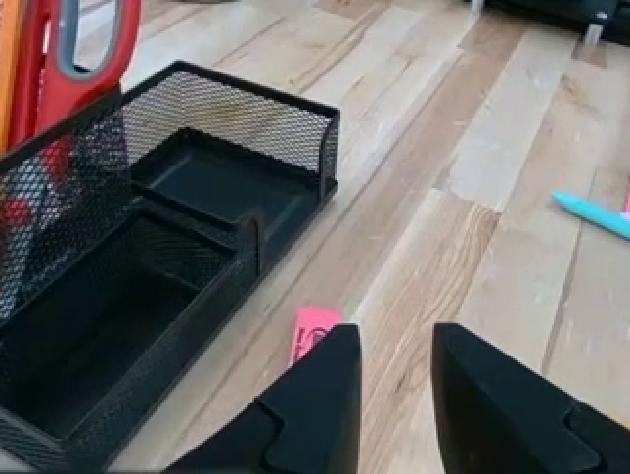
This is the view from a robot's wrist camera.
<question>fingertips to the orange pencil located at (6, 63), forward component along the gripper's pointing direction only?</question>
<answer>131mm</answer>
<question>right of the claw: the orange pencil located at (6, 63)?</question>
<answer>No</answer>
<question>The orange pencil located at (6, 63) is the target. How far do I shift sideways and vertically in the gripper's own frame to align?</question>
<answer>128mm left and 40mm up</answer>
